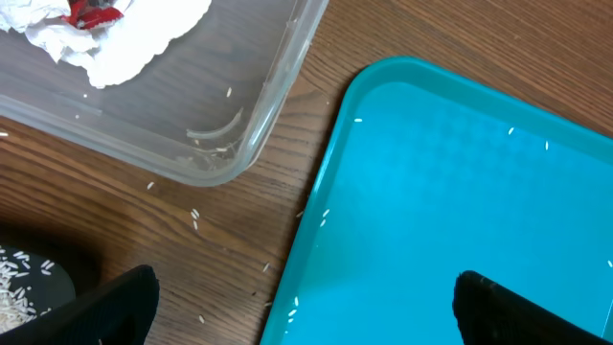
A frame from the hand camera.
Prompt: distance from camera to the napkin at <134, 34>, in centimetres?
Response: 19.7

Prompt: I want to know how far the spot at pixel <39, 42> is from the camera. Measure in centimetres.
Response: 18.1

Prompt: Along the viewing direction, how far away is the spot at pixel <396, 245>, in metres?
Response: 0.242

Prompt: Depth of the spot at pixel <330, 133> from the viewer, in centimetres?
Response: 23.6

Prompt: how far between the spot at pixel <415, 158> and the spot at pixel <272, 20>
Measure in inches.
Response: 5.9

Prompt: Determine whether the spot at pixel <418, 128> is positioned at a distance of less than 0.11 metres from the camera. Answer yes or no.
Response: No.

